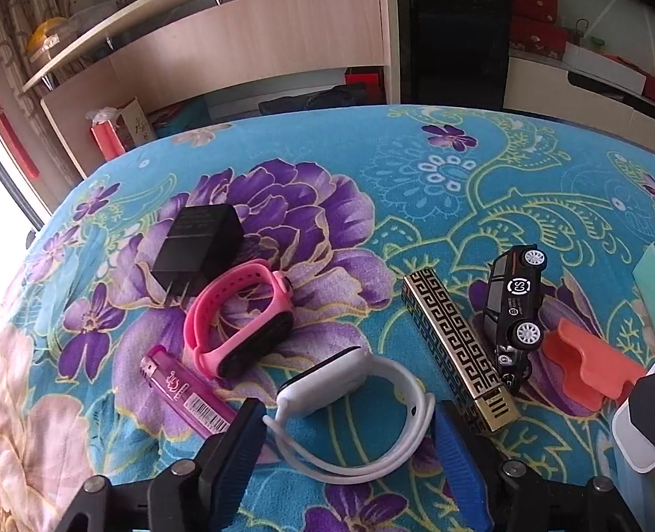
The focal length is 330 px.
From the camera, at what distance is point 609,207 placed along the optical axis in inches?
7.22

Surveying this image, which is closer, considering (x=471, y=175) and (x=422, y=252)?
(x=422, y=252)

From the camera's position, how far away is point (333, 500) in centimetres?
10.0

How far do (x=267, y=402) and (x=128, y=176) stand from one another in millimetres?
315

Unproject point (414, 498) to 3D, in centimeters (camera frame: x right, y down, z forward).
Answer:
(3.3, 8.7, 9.7)

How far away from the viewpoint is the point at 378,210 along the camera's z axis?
0.660 ft

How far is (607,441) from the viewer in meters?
0.091

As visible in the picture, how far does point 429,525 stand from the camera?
88 millimetres

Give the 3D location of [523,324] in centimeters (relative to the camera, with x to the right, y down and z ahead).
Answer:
(7.7, 2.0, 10.9)

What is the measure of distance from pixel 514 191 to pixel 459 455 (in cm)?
19.0

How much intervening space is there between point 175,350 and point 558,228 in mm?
249

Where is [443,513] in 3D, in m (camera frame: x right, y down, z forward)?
(0.044, 0.093, 0.090)

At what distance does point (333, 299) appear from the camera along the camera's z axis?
166 mm

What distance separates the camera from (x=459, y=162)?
224mm

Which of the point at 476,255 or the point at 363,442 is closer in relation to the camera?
the point at 363,442

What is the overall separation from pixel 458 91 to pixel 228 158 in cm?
106.3

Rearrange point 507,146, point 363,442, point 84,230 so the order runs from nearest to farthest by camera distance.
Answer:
point 363,442 → point 507,146 → point 84,230

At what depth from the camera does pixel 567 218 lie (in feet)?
0.593

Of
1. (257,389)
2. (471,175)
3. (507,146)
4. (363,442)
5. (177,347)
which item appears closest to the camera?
(363,442)

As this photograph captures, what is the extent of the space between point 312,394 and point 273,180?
179 millimetres

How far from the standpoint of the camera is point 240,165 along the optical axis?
0.877ft

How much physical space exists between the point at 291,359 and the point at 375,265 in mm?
67
